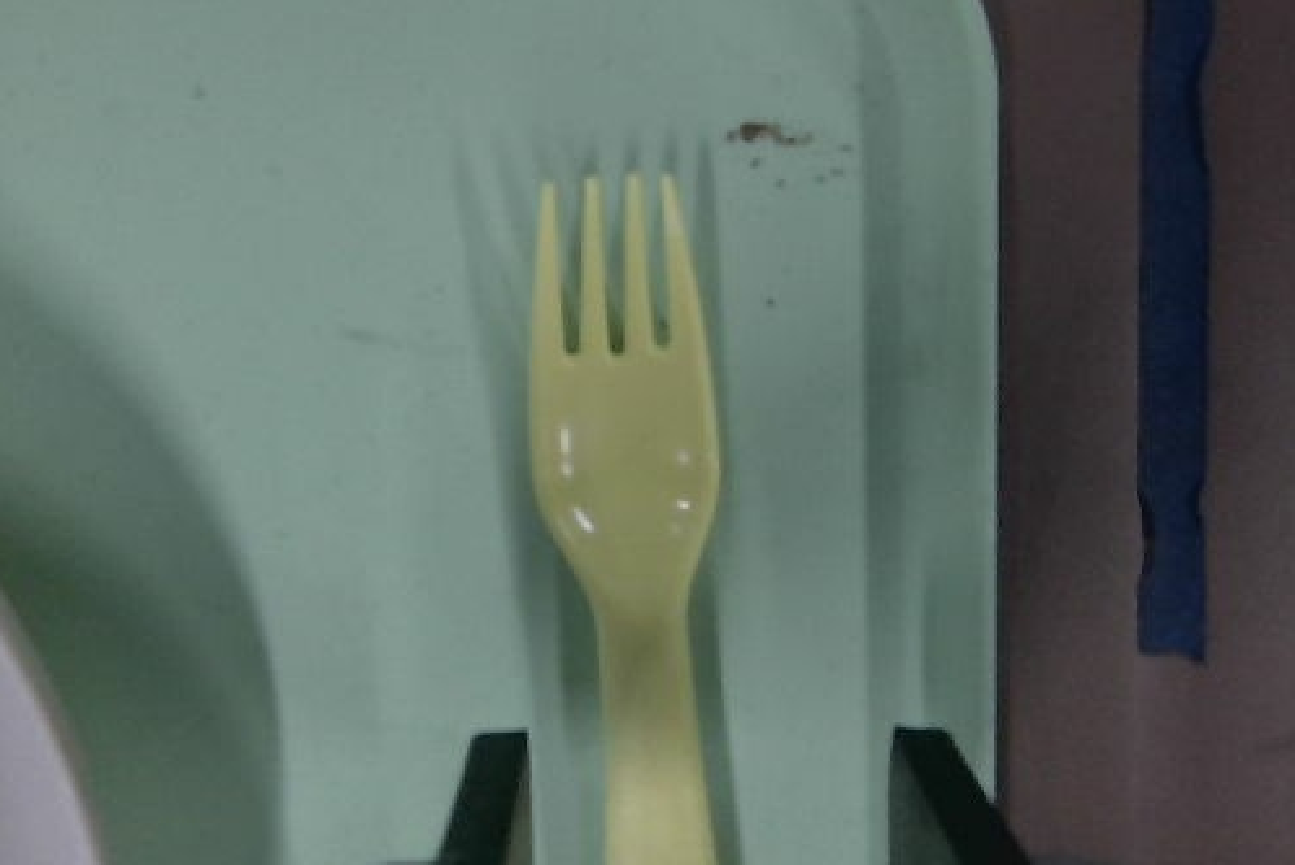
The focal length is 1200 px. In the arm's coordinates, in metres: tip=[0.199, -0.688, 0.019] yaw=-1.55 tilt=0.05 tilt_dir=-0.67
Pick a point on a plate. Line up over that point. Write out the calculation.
Plate: pixel (180, 131)
Where the gripper would land: (704, 775)
Offset right in the image: about -0.069 m
Offset up in the image: about 0.091 m
Image right, in the arm's axes = (cos(yaw), sin(yaw)) = (cos(-1.55), sin(-1.55)) = (0.021, -1.000)
Image up, in the arm's axes = (-sin(yaw), cos(yaw)) = (1.000, 0.021)
Move = offset right * image right + offset up * image up = -0.069 * (0.021, -1.000) + 0.091 * (1.000, 0.021) = (0.090, 0.071) m
Target = tip + move = (0.199, -0.688) + (0.090, 0.071) = (0.289, -0.617) m
Length of the move = sqrt(0.090^2 + 0.071^2) = 0.115 m
Lined up already (within 0.02 m)? 0.115 >= 0.02, so no
